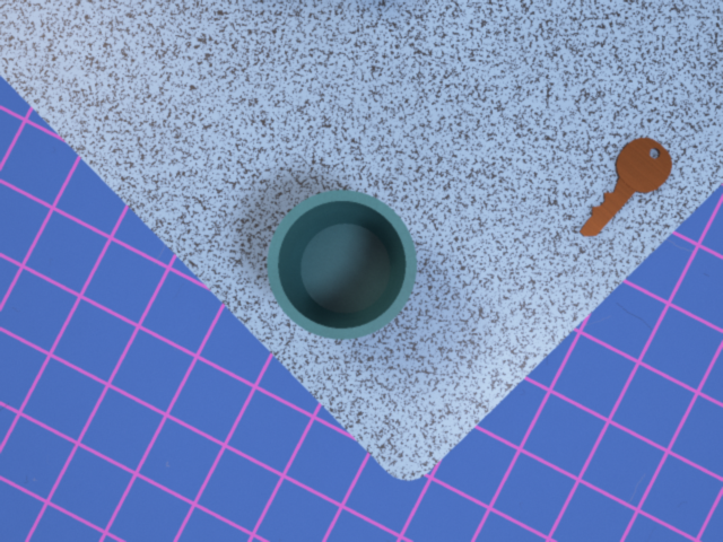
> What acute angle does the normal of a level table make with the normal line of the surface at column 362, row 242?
Approx. 0°
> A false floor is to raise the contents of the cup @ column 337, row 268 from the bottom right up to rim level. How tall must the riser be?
Approx. 5.2cm
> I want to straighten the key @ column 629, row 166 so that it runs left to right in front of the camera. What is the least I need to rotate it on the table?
Approx. 48°
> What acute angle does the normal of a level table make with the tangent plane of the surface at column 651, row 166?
Approx. 90°
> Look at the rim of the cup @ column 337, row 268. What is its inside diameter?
Approx. 4.2cm
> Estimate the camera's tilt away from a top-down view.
Approx. 1°
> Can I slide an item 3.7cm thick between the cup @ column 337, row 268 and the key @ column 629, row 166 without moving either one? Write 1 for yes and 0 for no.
1
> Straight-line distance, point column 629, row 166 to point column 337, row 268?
Approx. 11.8cm
